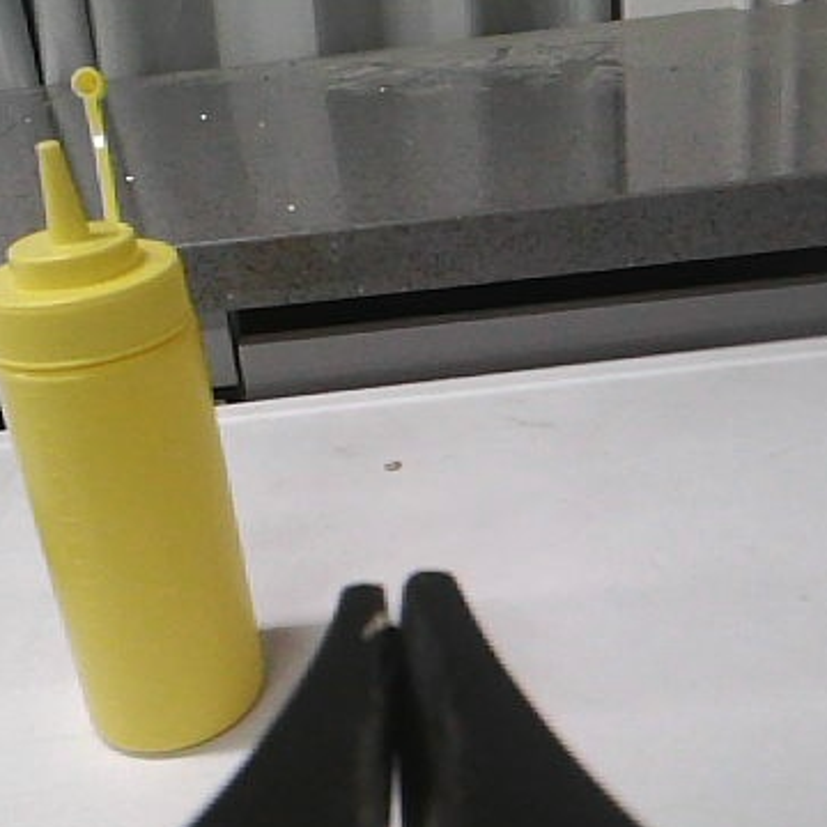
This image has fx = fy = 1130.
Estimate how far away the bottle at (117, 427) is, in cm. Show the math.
Actual size ≈ 19.9 cm
Endpoints: (37, 146), (208, 740)
Apparent size = √((208 - 37)² + (740 - 146)²) = 618 px
Depth = focal length · actual size / apparent size = 1130 · 19.9 / 618 = 36.4 cm
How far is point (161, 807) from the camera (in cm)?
35.7
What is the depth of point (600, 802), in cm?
7.5
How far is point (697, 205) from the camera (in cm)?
58.0
